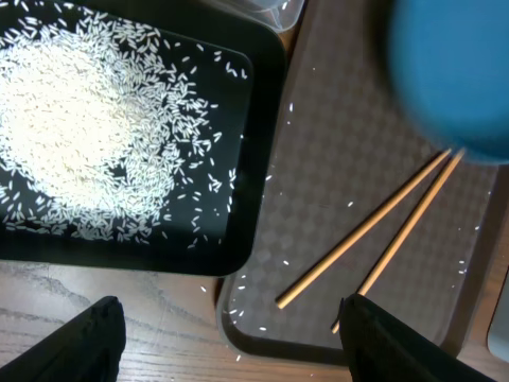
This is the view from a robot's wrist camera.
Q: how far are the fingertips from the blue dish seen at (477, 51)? Around 37.3 cm to the blue dish.
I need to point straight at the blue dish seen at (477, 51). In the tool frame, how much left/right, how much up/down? It's 23.8 cm right and 4.9 cm up in the gripper's frame.
